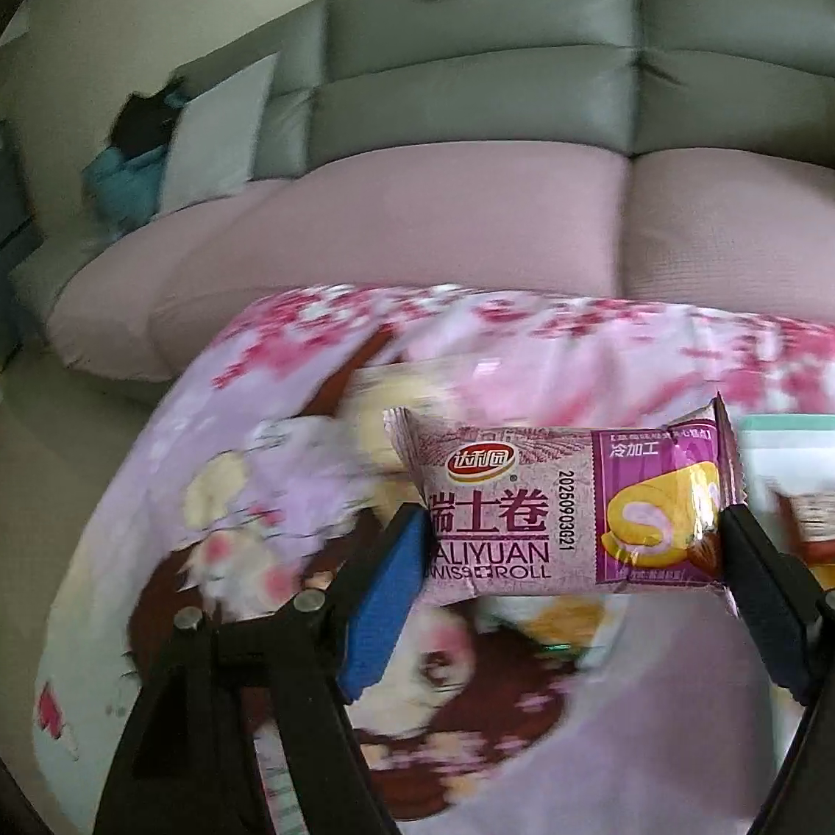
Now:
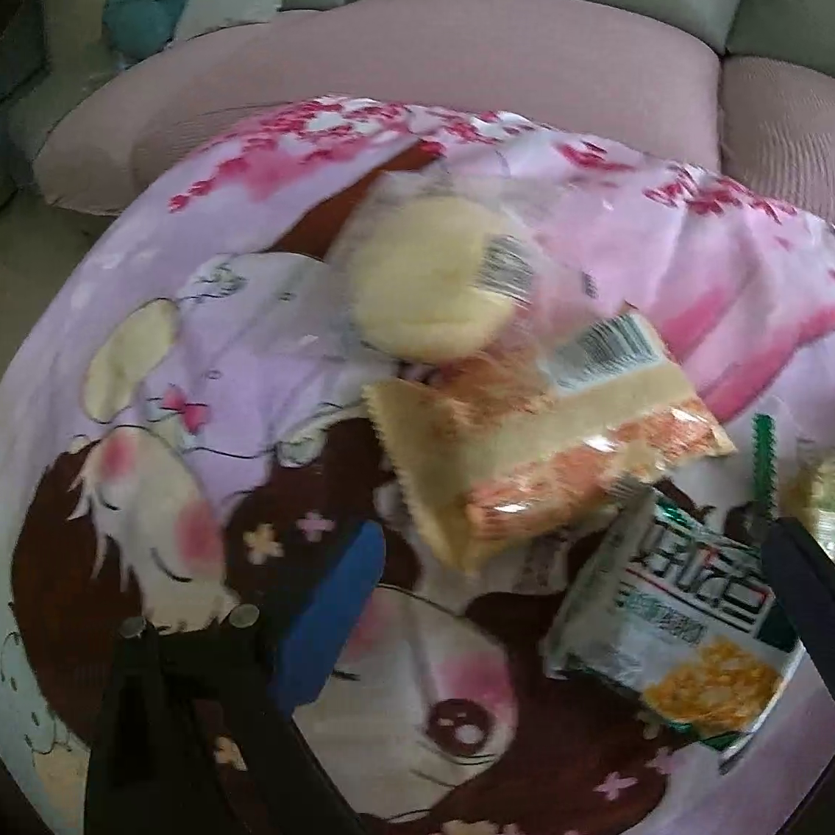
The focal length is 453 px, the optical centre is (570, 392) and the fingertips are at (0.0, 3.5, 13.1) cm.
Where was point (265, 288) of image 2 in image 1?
[302, 439]
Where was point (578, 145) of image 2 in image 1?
[489, 304]
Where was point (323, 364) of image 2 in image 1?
[346, 479]
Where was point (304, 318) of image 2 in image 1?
[329, 455]
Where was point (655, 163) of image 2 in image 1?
[544, 304]
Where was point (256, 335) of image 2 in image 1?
[302, 468]
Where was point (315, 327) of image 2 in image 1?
[337, 459]
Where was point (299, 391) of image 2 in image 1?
[334, 496]
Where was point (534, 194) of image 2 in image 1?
[460, 353]
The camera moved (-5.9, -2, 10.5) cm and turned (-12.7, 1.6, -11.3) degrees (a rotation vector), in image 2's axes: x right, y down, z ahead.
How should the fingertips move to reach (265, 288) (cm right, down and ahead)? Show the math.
In image 1: (302, 439)
Lens distortion: too large to triangulate
Depth ≈ 15.1 cm
Right of the camera ≈ -12.4 cm
Down from the camera ≈ -4.2 cm
From the fingertips = (right, down, depth) - fingertips = (-12.4, -4.2, 15.1) - (0.0, 3.5, 13.1) = (-12.4, -7.7, 2.0) cm
Would closing now pinch that exact spot? no
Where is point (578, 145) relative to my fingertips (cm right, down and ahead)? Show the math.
In image 1: (489, 304)
Lens distortion: large, but it has little effect on this depth
With the camera's turn undone = (489, 304) rotated by (12.7, -1.6, 11.3) degrees = (500, 176)
Disparity in x = 500 - 578 = -78 px
Pixels from centre = 500 - 570 = -70 px
Depth = (focal length × move right - pixels from centre × move ahead) / disparity = (453 × (-5.9) - (-70) × 10.5) / (-78) = (-2672.7 - (-735)) / (-78) = -1937.7 / (-78) = 24.8 cm
Right of the camera ≈ 0.5 cm
Down from the camera ≈ -15.1 cm
From the fingertips = (right, down, depth) - fingertips = (0.5, -15.1, 24.8) - (0.0, 3.5, 13.1) = (0.5, -18.6, 11.7) cm
Would closing now pinch that exact spot? no
